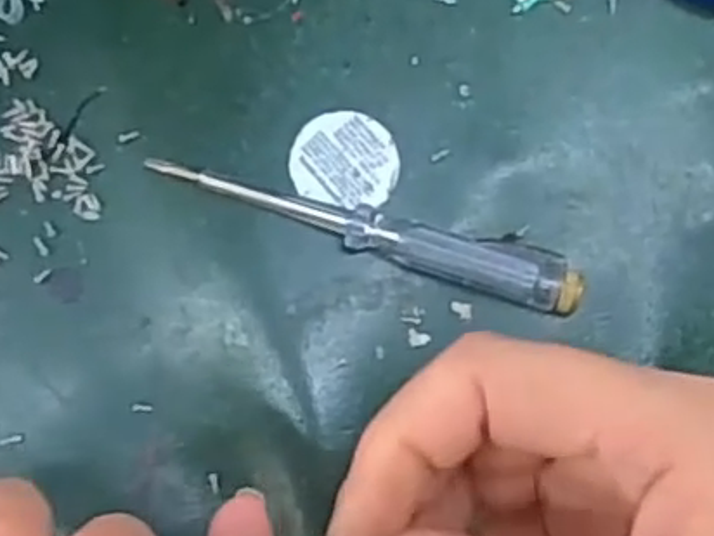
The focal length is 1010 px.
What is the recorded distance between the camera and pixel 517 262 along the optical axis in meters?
0.315

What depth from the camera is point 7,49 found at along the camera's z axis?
0.336 metres

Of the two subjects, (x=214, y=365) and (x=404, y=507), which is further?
(x=214, y=365)

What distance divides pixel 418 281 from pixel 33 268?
12.3 cm

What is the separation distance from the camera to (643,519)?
177mm

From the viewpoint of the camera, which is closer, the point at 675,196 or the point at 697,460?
the point at 697,460

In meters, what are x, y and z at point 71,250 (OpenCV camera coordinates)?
(-0.091, -0.006, 0.330)

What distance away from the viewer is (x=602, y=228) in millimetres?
322

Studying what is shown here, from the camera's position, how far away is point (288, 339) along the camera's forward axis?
320 millimetres

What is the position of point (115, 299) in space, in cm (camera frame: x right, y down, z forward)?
(-7.7, 1.0, 32.7)

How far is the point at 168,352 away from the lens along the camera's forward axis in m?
0.323

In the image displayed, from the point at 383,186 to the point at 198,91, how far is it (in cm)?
6.7

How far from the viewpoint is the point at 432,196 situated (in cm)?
32.6

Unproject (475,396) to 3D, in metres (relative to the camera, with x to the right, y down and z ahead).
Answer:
(0.022, 0.024, 0.185)

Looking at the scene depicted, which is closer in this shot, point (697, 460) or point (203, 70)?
point (697, 460)

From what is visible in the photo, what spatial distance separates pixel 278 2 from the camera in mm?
332

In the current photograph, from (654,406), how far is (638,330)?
0.150 m

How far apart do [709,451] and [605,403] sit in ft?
0.064

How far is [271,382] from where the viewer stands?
31.9cm

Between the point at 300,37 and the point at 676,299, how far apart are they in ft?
0.487

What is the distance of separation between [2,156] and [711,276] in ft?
0.757
